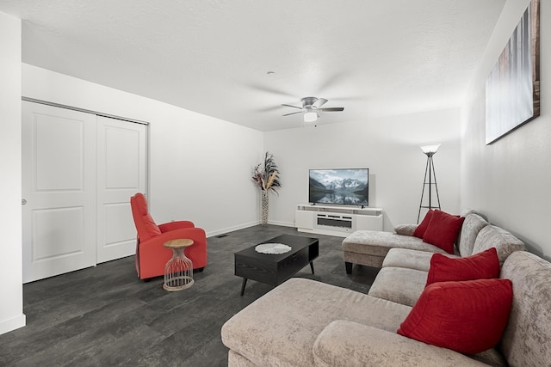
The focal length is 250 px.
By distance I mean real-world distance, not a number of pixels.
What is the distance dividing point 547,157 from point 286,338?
161 centimetres

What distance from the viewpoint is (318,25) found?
2.22 m

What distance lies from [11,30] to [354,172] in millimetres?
5400

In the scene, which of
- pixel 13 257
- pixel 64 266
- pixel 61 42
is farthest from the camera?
pixel 64 266

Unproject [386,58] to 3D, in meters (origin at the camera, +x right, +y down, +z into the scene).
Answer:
(1.26, -1.41, 2.83)

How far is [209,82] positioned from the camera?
11.5 ft

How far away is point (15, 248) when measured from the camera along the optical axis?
2066 mm

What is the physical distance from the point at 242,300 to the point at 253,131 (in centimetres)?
482

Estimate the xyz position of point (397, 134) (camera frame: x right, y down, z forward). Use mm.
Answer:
(2560, -1031, 5250)

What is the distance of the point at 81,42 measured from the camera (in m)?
2.50

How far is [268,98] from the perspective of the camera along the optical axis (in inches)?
163

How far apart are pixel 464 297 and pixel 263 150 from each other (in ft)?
20.6

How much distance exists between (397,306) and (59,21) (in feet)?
11.3

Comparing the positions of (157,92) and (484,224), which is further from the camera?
(157,92)

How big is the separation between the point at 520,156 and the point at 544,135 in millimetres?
379

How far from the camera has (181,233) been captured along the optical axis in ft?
10.1

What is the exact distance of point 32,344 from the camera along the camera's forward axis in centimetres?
187

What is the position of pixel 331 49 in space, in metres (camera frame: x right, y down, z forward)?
(0.59, -1.41, 2.62)

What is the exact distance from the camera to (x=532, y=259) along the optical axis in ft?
3.76

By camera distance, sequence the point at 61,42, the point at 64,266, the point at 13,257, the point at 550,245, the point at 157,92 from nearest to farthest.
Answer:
the point at 550,245
the point at 13,257
the point at 61,42
the point at 64,266
the point at 157,92

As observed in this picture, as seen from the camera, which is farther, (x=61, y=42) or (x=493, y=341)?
(x=61, y=42)

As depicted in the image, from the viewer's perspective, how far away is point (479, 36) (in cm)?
238
